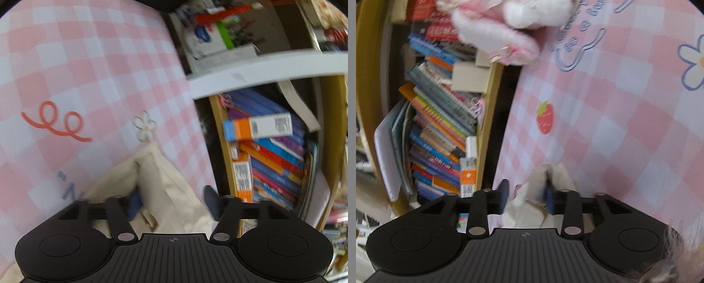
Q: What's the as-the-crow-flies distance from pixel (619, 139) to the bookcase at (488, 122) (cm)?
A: 26.2
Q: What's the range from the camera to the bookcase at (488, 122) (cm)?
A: 32.2
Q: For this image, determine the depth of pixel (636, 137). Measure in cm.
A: 9.0
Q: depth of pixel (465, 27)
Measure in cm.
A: 14.9
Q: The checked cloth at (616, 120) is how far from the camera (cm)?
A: 10.5
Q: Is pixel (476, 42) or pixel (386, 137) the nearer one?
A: pixel (476, 42)
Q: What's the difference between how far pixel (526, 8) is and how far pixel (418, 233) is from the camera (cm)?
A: 7.5
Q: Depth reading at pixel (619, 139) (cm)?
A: 10.4
